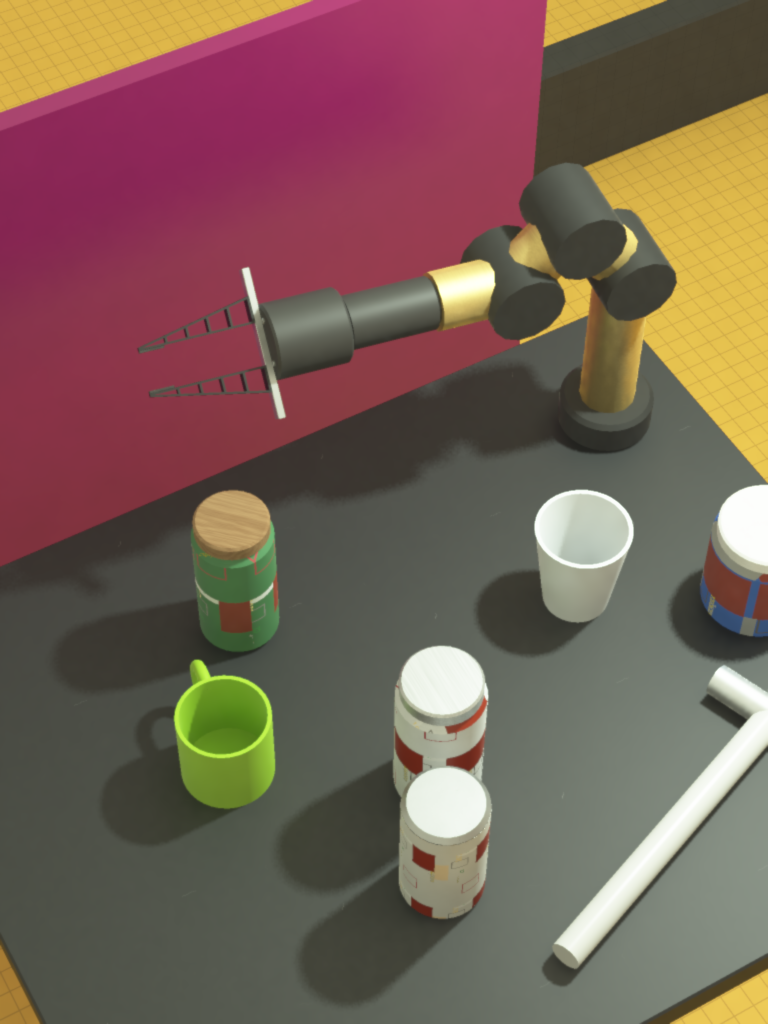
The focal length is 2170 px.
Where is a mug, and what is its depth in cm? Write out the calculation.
Pixel: (223, 731)
Edges: (220, 676), (229, 807)
Span in the image = sqrt((229 - 220)^2 + (807 - 676)^2) = 131 px
Physical span: about 10.3 cm
Depth = focal length * physical span / span in the image = 2170 * 10.3 / 131 = 170.6 cm
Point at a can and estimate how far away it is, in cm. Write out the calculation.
Pixel: (444, 841)
Edges: (400, 838), (487, 846)
Span in the image = sqrt((487 - 400)^2 + (846 - 838)^2) = 87 px
Physical span: about 6.4 cm
Depth = focal length * physical span / span in the image = 2170 * 6.4 / 87 = 159.6 cm
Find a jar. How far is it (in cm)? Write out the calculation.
Pixel: (439, 714)
Edges: (394, 721), (485, 721)
Span in the image = 485 - 394 = 91 px
Physical span: about 6.8 cm
Depth = focal length * physical span / span in the image = 2170 * 6.8 / 91 = 162.2 cm
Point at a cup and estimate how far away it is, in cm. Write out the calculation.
Pixel: (581, 541)
Edges: (579, 490), (593, 618)
Span in the image = sqrt((593 - 579)^2 + (618 - 490)^2) = 129 px
Physical span: about 11.0 cm
Depth = focal length * physical span / span in the image = 2170 * 11.0 / 129 = 185.0 cm
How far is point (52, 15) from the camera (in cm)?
345.6
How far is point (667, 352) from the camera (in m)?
3.02
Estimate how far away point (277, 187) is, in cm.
193.9
